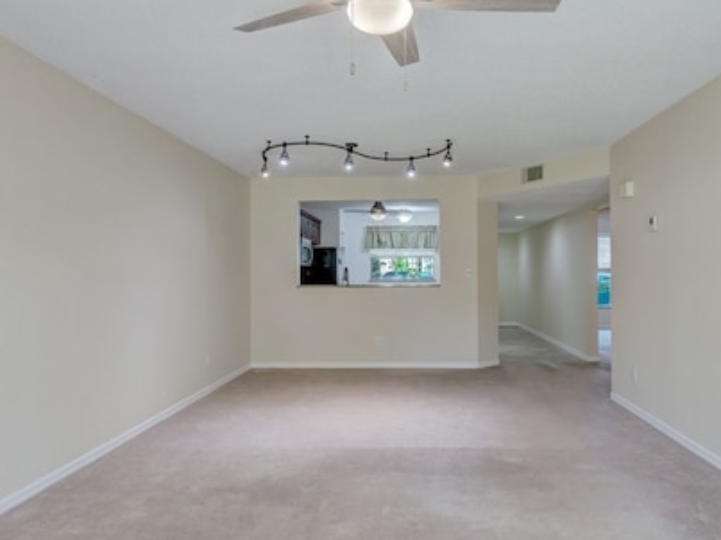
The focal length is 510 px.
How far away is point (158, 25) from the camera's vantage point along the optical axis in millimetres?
2567

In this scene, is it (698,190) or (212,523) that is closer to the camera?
(212,523)

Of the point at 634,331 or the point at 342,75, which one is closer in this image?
the point at 342,75

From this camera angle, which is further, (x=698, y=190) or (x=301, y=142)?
(x=301, y=142)

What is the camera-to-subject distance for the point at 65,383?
126 inches

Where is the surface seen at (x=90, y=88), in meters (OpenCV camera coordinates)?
(-1.74, -1.18, 3.41)

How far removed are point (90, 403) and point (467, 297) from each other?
14.3 feet

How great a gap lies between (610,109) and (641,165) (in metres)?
0.66

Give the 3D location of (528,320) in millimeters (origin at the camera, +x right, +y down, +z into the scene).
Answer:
(3466, 1043, 10221)

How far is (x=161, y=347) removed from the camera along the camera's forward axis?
4337 millimetres

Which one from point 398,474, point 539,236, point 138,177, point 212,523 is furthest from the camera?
point 539,236

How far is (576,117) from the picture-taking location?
152 inches

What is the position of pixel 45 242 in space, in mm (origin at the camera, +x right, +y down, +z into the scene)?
(-1803, -160, 3045)

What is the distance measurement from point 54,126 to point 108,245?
0.85 m

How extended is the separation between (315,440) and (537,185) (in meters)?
3.65

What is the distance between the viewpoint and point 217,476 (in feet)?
10.2

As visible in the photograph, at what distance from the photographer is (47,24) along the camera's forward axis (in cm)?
258

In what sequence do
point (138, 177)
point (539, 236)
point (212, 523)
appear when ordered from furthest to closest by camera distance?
point (539, 236), point (138, 177), point (212, 523)

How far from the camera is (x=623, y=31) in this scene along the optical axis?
2.50 meters

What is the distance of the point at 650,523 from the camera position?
7.81ft

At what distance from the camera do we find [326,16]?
2456 mm

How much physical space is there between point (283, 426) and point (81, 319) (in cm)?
167

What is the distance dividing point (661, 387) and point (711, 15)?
8.62 ft
